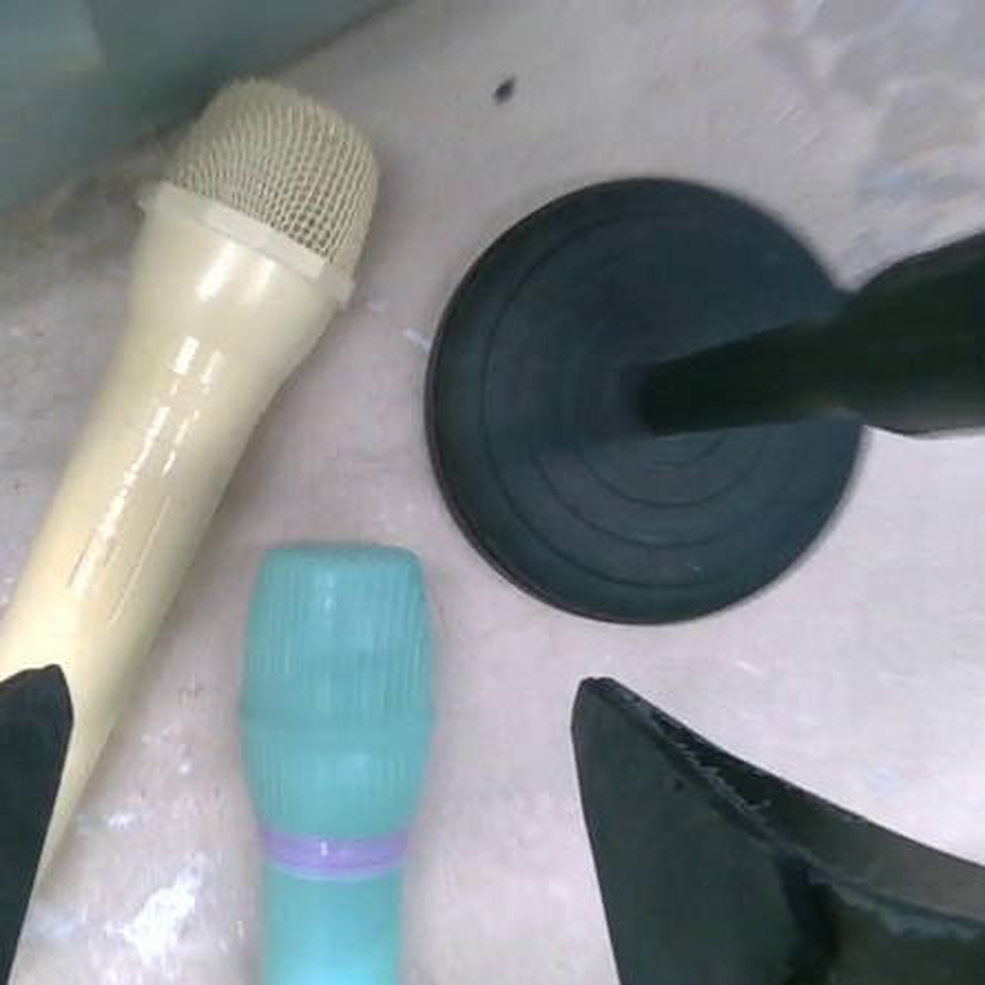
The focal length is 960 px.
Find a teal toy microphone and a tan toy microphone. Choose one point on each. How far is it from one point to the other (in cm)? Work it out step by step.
Teal toy microphone: at (335, 731), depth ≈ 20.4 cm
Tan toy microphone: at (180, 423), depth ≈ 20.1 cm
Difference across the image ≈ 7.3 cm
Depth difference = 20.4 - 20.1 = 0.3 cm
Straight-line distance = √(difference across the image² + depth difference²) = √(7.3² + 0.3²) = 7.3 cm
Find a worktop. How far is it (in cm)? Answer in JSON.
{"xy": [968, 620], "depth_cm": 25.2}
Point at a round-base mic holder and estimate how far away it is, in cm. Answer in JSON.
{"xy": [647, 399], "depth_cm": 21.8}
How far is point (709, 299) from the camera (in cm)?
22.5
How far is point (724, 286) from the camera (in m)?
0.226
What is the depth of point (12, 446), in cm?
23.5
